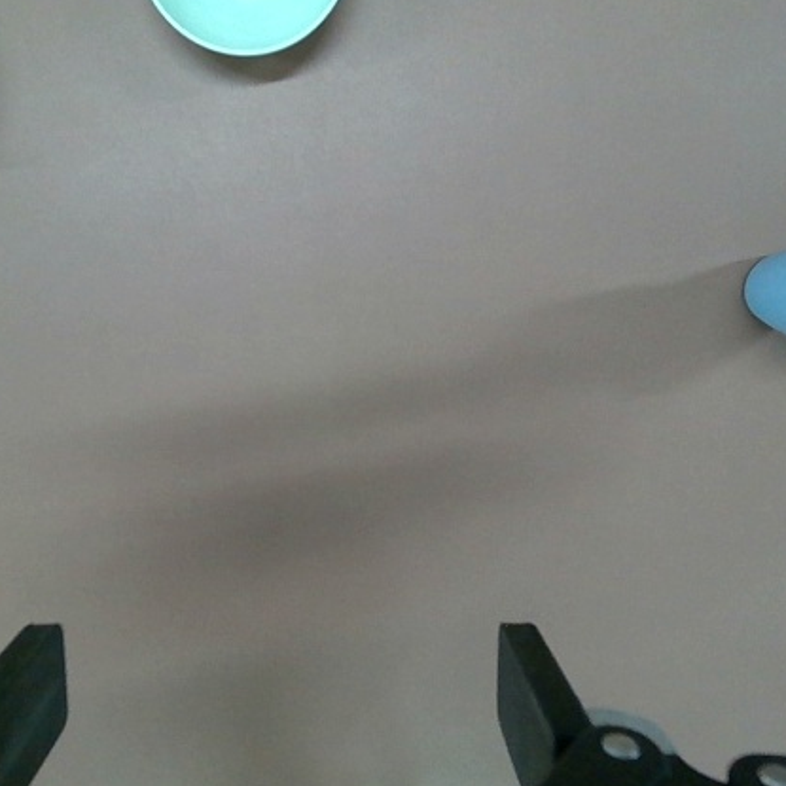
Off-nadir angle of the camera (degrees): 15
